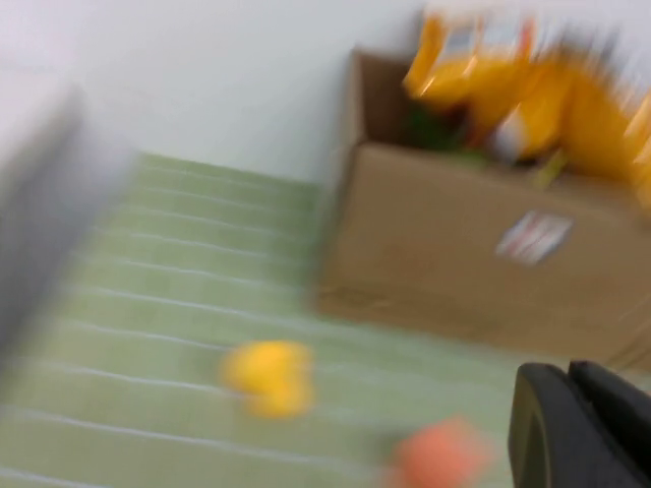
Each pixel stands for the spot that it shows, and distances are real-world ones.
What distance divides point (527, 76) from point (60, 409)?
15.27 inches

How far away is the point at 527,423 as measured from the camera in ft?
0.347

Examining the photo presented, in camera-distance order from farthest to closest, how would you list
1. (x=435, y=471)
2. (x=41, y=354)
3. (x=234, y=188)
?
(x=234, y=188), (x=41, y=354), (x=435, y=471)

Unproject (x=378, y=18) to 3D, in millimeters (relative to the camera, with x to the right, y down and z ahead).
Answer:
(53, -217, 574)

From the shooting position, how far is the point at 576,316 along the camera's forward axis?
0.489 metres

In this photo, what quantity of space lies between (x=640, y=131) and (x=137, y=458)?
397 mm

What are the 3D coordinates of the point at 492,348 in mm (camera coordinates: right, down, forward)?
(142, 80, 513)

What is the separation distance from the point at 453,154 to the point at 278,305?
0.643 feet

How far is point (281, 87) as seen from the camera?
61.4cm

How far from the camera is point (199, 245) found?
0.546 meters

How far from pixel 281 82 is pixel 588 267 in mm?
335

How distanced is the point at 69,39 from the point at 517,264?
471 millimetres

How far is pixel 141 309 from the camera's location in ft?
1.509

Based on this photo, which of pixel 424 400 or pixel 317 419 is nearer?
pixel 317 419

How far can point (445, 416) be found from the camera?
45.6cm

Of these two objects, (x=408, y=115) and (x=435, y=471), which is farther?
(x=408, y=115)

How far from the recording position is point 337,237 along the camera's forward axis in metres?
0.452

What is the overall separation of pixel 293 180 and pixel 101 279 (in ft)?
0.862

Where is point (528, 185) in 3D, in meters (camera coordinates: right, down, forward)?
(0.143, -0.046, 0.428)

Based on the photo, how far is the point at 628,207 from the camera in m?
0.436

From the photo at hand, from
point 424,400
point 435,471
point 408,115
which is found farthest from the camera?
point 408,115

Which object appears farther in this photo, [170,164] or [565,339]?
[170,164]

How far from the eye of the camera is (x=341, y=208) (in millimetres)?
437
